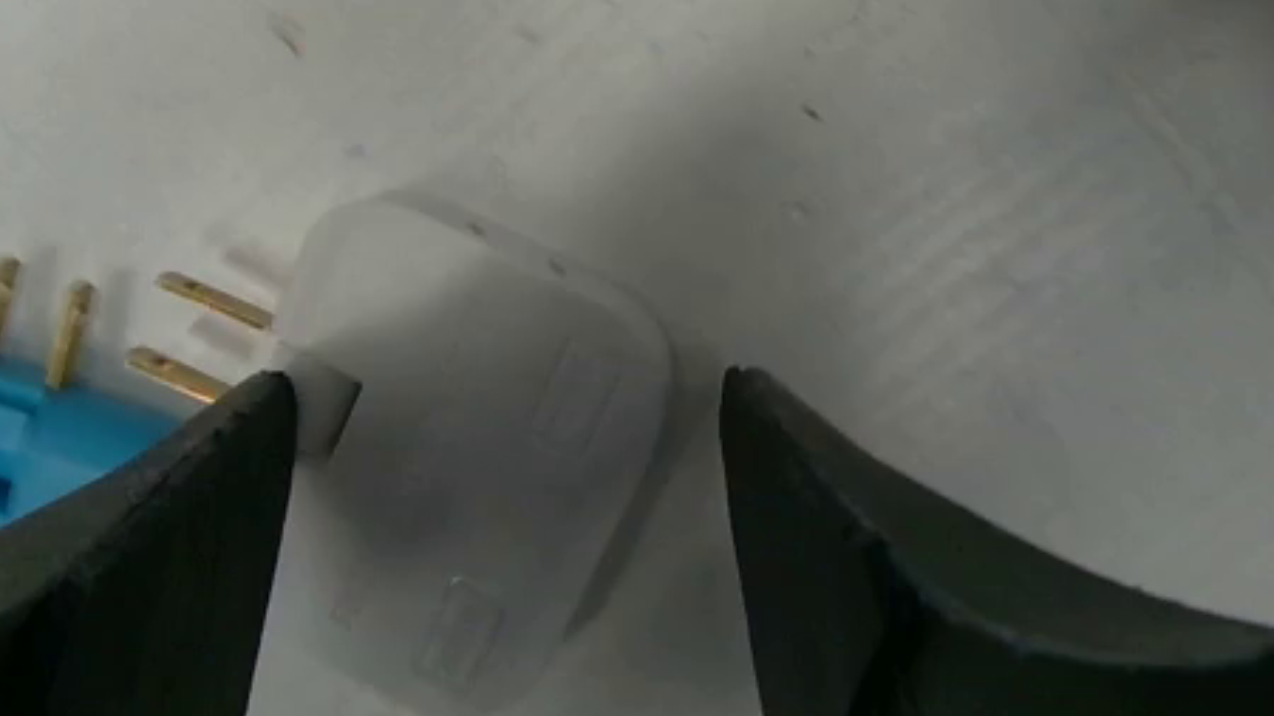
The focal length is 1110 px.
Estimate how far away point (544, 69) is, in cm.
16.1
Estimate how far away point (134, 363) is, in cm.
17.0
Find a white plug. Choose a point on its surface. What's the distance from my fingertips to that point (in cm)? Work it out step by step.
Where the fingertips would meet: pixel (512, 392), depth ~ 14.8 cm
White plug: pixel (482, 383), depth ~ 15.7 cm
Ahead = object depth - fingertip depth = 15.7 - 14.8 = 0.9 cm
Right of the fingertips ~ -0.5 cm
Down from the fingertips ~ 0.0 cm
Total distance = sqrt(ahead**2 + right**2 + down**2) = sqrt(0.9**2 + (-0.5)**2 + 0.0**2) = 1.0 cm
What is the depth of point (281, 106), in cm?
16.6
